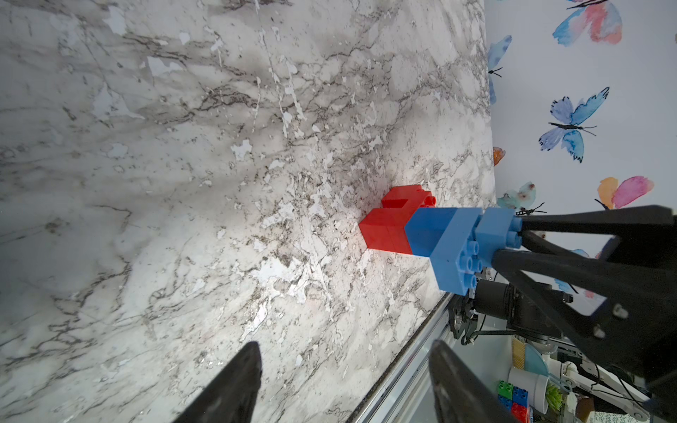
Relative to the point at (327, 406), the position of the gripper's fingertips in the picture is higher.
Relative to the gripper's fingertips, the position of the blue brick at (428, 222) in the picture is higher.
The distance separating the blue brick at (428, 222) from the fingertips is 5.6 inches.
